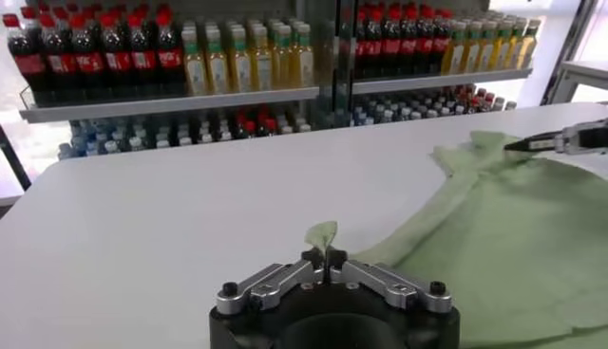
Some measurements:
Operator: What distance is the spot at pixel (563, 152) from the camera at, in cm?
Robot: 43.9cm.
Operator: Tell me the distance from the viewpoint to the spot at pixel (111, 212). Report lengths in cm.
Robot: 39.0cm.
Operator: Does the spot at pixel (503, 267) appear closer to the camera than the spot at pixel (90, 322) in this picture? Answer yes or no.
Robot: No.
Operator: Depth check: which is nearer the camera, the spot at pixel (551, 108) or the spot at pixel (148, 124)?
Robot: The spot at pixel (551, 108).
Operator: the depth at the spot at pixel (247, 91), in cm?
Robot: 105.8cm.
